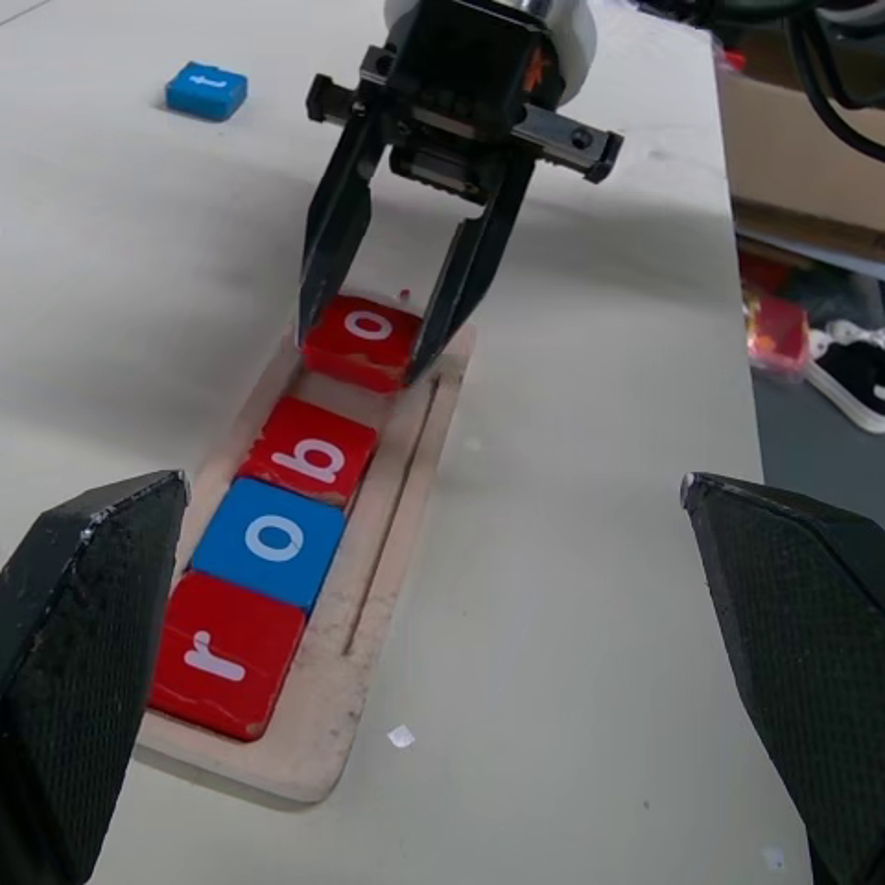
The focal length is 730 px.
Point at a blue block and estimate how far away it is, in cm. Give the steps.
Pixel: (205, 91)
Edges: (169, 81), (242, 102)
Apparent size = √((242 − 169)² + (102 − 81)²) = 76 px
Physical size ≈ 3.4 cm
Depth = focal length × physical size / apparent size = 730 × 3.4 / 76 = 32.7 cm
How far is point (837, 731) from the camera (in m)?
0.070
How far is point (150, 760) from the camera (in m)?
0.146
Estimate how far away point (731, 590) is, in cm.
9.0
